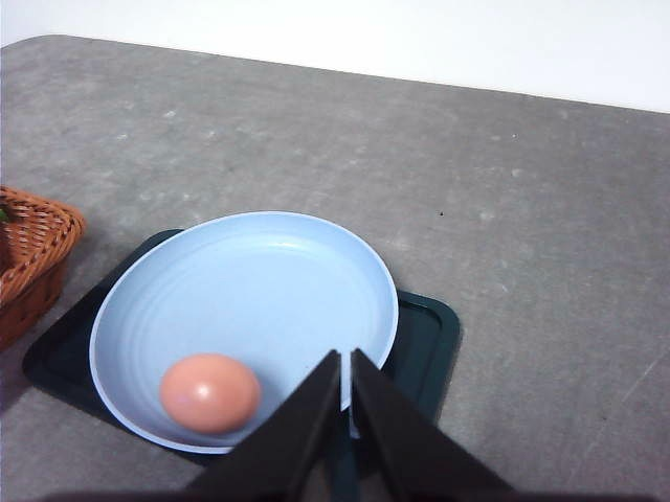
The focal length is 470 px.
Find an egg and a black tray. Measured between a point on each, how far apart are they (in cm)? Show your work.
Egg: at (210, 392), depth ≈ 25.5 cm
Black tray: at (420, 363), depth ≈ 31.3 cm
Gap across the image ≈ 12.2 cm
Depth gap = 31.3 - 25.5 = 5.8 cm
Straight-line distance = √(gap across the image² + depth gap²) = √(12.2² + 5.8²) = 13.5 cm
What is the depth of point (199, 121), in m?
0.583
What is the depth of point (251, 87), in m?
0.656
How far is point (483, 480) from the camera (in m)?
0.068
